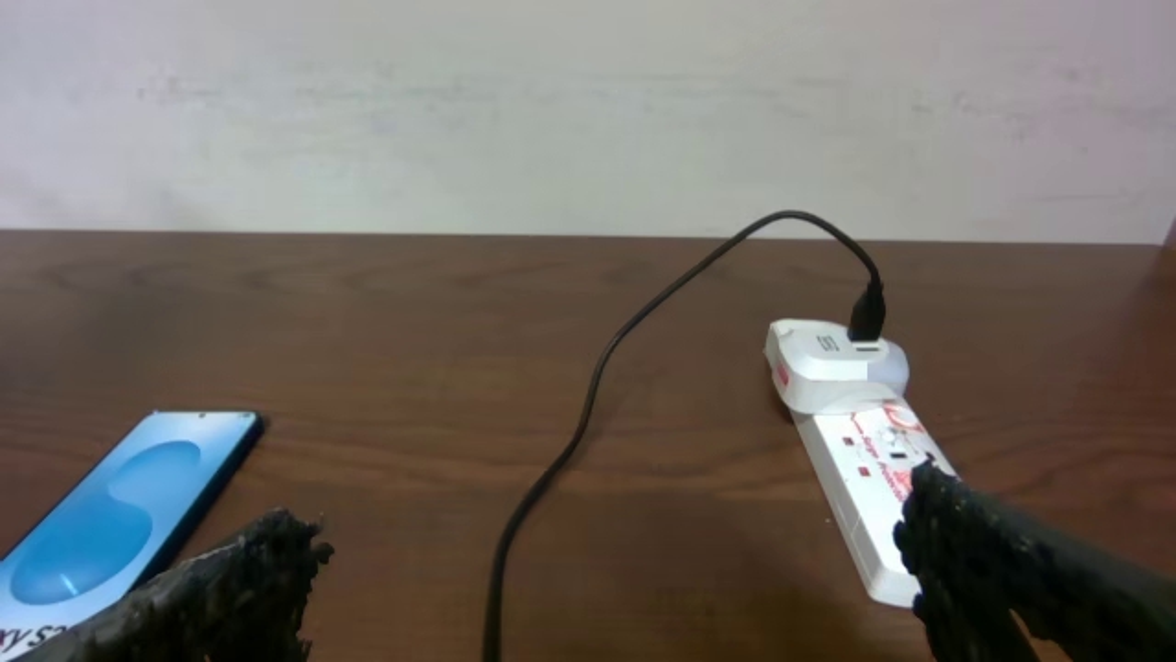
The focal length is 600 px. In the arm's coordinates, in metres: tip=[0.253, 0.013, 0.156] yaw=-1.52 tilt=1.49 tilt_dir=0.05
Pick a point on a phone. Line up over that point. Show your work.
Phone: at (107, 539)
Going straight down, the gripper lands: below the image
Gap right in the image ≈ -0.224 m
Gap up in the image ≈ 0.130 m
Image right, in the arm's axes = (cos(yaw), sin(yaw)) = (cos(-1.52), sin(-1.52)) = (0.051, -0.999)
Image up, in the arm's axes = (-sin(yaw), cos(yaw)) = (0.999, 0.051)
Move = gap right · image right + gap up · image up = -0.224 · (0.051, -0.999) + 0.130 · (0.999, 0.051) = (0.118, 0.230) m
Goal = tip + move = (0.253, 0.013) + (0.118, 0.230) = (0.371, 0.243) m
Length of the move = √(0.118² + 0.230²) = 0.259 m
Lined up to begin with (within 0.02 m)? 0.259 ≥ 0.02, so no
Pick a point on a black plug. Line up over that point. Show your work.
Black plug: at (868, 319)
Going straight down, the gripper lands: below the image
Gap right in the image ≈ 0.161 m
Gap up in the image ≈ 0.229 m
Image right, in the arm's axes = (cos(yaw), sin(yaw)) = (cos(-1.52), sin(-1.52)) = (0.051, -0.999)
Image up, in the arm's axes = (-sin(yaw), cos(yaw)) = (0.999, 0.051)
Move = gap right · image right + gap up · image up = 0.161 · (0.051, -0.999) + 0.229 · (0.999, 0.051) = (0.237, -0.149) m
Goal = tip + move = (0.253, 0.013) + (0.237, -0.149) = (0.490, -0.136) m
Length of the move = √(0.237² + (-0.149)²) = 0.280 m
Lined up to begin with (within 0.02 m)? 0.280 ≥ 0.02, so no
